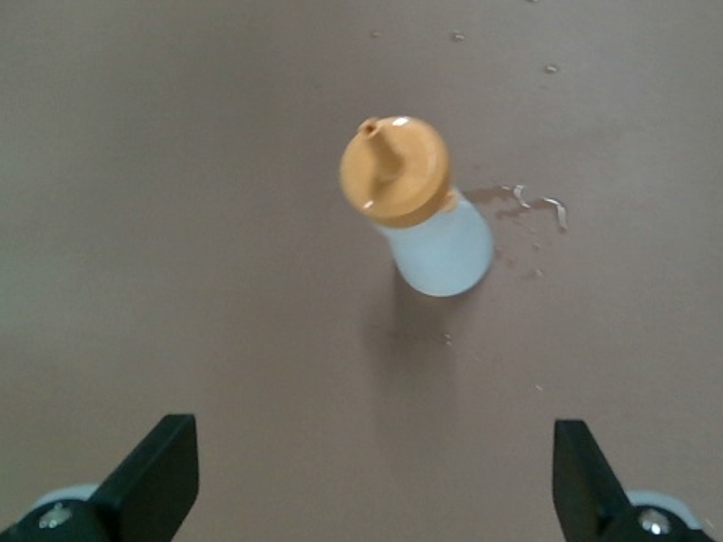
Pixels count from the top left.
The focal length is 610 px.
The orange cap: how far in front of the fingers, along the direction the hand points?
Roughly 11.7 cm
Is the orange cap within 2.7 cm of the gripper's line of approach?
No
